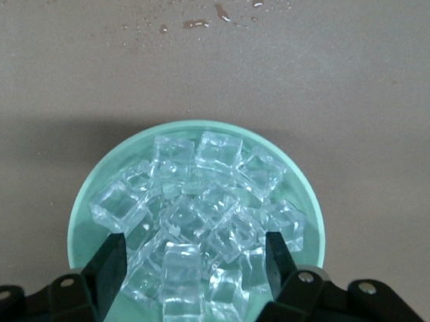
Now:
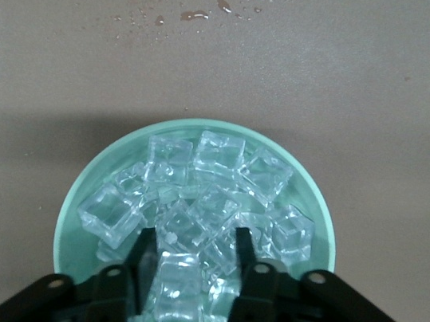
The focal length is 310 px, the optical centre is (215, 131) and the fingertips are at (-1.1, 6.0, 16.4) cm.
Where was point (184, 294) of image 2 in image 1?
[187, 279]
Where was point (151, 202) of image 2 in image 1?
[155, 198]
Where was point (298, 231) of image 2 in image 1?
[292, 223]
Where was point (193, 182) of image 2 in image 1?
[195, 179]
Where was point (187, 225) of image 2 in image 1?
[189, 219]
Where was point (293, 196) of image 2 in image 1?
[287, 191]
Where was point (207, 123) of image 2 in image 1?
[207, 124]
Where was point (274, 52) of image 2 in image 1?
[269, 58]
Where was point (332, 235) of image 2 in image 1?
[322, 227]
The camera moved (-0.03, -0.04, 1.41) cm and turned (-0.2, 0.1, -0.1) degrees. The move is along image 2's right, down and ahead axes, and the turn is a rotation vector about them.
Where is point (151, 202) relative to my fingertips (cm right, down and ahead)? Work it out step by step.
Same point in image 1: (155, 198)
Lens distortion: small
Corrected for the turn = (155, 198) rotated by (0.2, -0.1, 0.1) degrees = (154, 197)
Parallax in y = 197 - 202 = -5 px, too small to triangulate
Estimated depth ≈ 17.6 cm
Right of the camera = (x - centre x) · depth / focal length = (151 - 215) · 17.6 / 310 = -3.6 cm
Down from the camera = (y - centre y) · depth / focal length = (202 - 131) · 17.6 / 310 = 4.0 cm
Offset = (right, down, depth) - fingertips = (-3.6, 4.0, 17.6) - (-1.1, 6.0, 16.4) = (-2.5, -2.0, 1.2) cm
Would closing now pinch that exact spot? no
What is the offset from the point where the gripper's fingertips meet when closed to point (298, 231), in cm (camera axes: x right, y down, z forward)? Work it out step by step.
Same point in image 1: (292, 223)
Lens distortion: small
Corrected for the turn = (292, 223) rotated by (0.2, -0.1, 0.1) degrees = (291, 222)
Parallax in y = 222 - 231 = -9 px, too small to triangulate
Estimated depth ≈ 16.8 cm
Right of the camera = (x - centre x) · depth / focal length = (298 - 215) · 16.8 / 310 = 4.5 cm
Down from the camera = (y - centre y) · depth / focal length = (231 - 131) · 16.8 / 310 = 5.4 cm
Offset = (right, down, depth) - fingertips = (4.5, 5.4, 16.8) - (-1.1, 6.0, 16.4) = (5.6, -0.6, 0.4) cm
Would closing now pinch that exact spot? no
